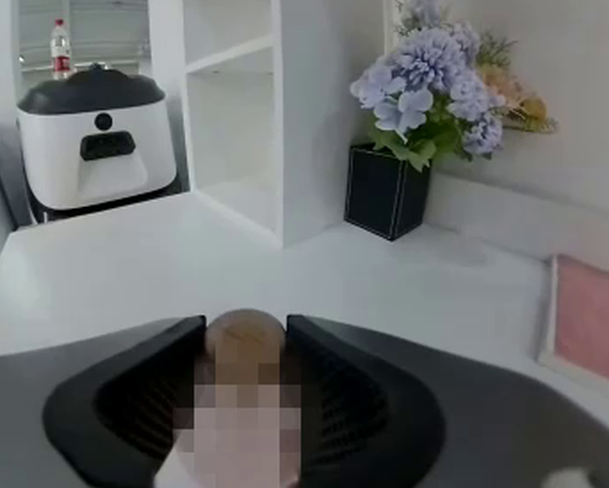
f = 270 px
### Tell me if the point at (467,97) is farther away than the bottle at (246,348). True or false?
True.

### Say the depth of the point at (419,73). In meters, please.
0.198 meters.

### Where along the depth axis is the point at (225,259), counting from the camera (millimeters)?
319 millimeters.

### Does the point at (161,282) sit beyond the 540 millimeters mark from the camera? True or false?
False.

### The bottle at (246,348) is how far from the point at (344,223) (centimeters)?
33.1 centimeters.

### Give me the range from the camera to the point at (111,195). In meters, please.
0.660 meters.

